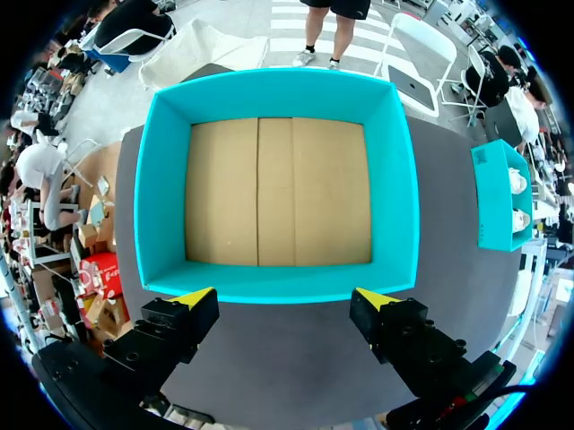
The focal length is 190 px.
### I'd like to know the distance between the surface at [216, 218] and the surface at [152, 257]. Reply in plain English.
approx 5.5in

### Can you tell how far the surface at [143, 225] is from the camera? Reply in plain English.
About 8.2in from the camera.

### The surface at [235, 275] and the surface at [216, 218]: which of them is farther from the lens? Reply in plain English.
Looks like the surface at [216, 218].

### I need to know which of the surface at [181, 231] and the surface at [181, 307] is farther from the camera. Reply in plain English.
The surface at [181, 231] is further away.

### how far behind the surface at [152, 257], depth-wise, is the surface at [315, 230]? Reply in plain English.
The surface at [315, 230] is 4.4in farther back.

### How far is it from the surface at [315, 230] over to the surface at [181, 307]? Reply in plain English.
About 11.1in apart.

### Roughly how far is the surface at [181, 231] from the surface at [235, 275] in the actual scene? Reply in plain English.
That's roughly 5.6in.

